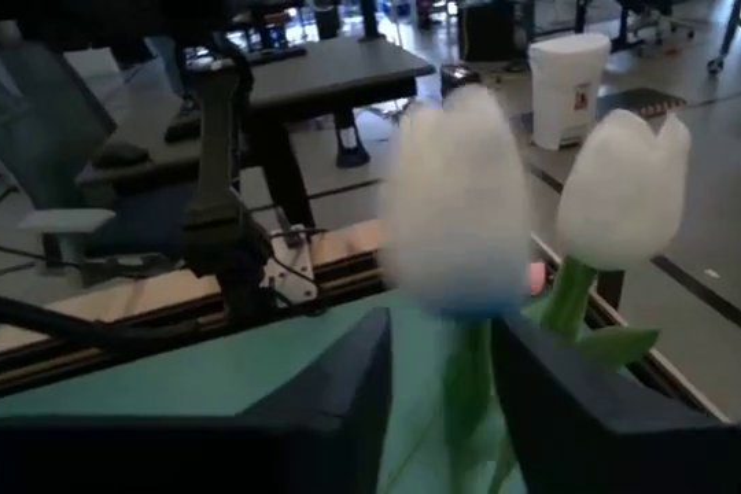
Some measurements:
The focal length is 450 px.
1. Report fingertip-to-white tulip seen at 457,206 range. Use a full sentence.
From the end effector fingertips to the white tulip seen at 457,206 it is 3.2 cm.
